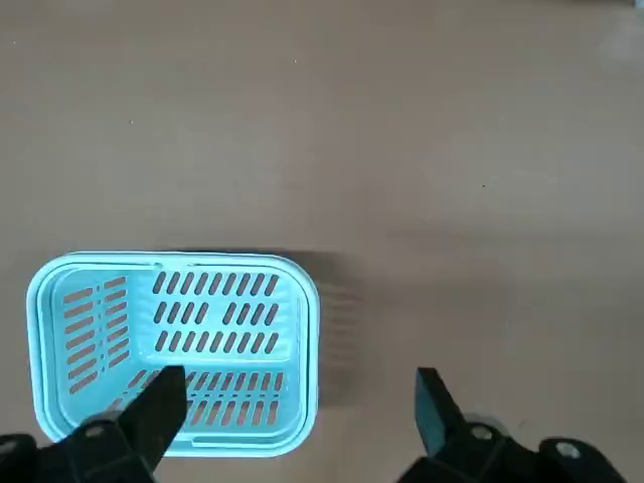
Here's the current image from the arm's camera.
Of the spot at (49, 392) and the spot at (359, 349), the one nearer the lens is the spot at (49, 392).
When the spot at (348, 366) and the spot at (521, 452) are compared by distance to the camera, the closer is the spot at (521, 452).
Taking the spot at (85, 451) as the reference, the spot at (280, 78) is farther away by 48.0 cm.
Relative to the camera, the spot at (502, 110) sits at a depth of 57.5 cm.
